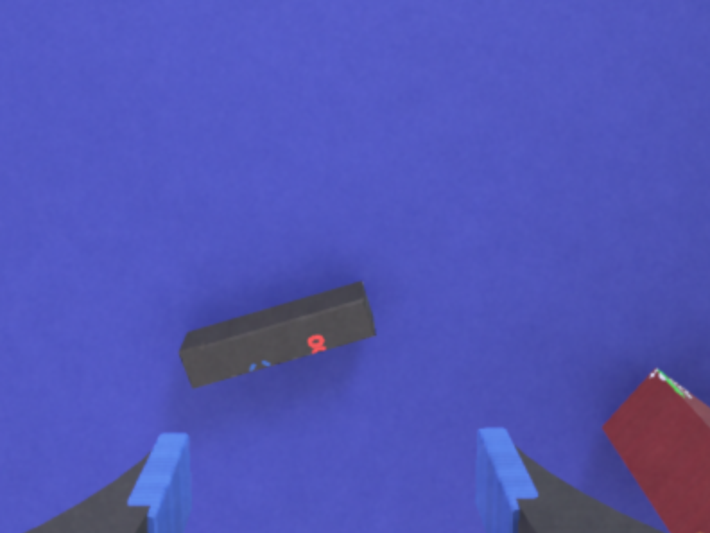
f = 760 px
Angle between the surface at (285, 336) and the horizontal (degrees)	0°
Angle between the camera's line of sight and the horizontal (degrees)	71°
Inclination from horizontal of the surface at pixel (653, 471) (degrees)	90°
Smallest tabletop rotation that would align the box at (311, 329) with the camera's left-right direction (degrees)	17°
